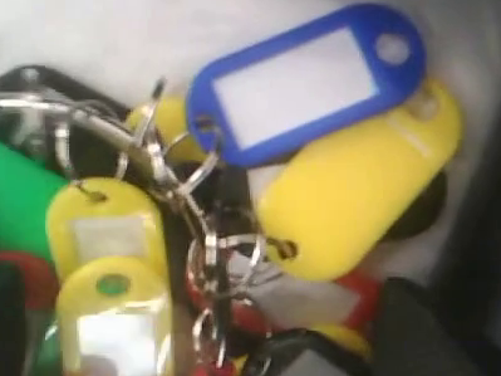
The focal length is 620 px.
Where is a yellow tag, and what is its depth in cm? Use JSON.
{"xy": [352, 180], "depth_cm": 11.0}
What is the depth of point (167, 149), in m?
0.111
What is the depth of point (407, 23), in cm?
11.0
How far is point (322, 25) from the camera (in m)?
0.110
